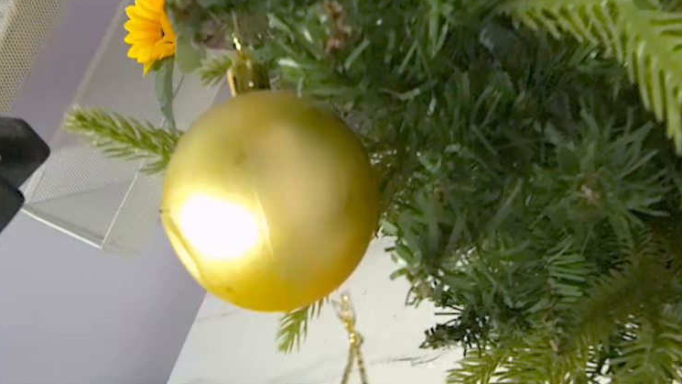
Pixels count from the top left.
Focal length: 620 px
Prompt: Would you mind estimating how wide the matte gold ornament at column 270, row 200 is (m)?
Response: approximately 0.056 meters

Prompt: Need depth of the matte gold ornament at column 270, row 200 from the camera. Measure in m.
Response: approximately 0.155 meters

